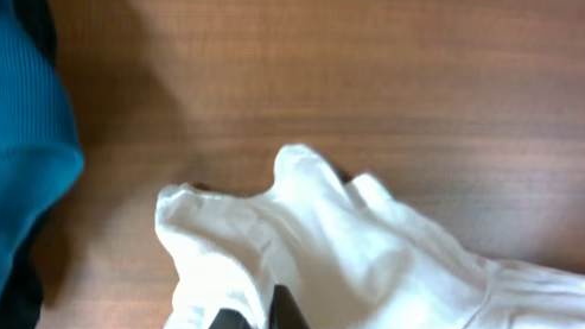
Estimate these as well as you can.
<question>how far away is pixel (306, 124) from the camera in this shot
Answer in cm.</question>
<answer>Estimated at 26.6 centimeters.</answer>
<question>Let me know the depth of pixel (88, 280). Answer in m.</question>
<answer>0.235 meters, roughly.</answer>
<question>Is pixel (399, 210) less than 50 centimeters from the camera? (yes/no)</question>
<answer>yes</answer>
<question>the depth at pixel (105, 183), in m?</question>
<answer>It's about 0.240 meters away.</answer>
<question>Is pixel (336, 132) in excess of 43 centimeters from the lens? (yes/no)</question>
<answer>no</answer>
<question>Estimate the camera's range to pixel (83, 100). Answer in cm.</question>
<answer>That's 24.0 centimeters.</answer>
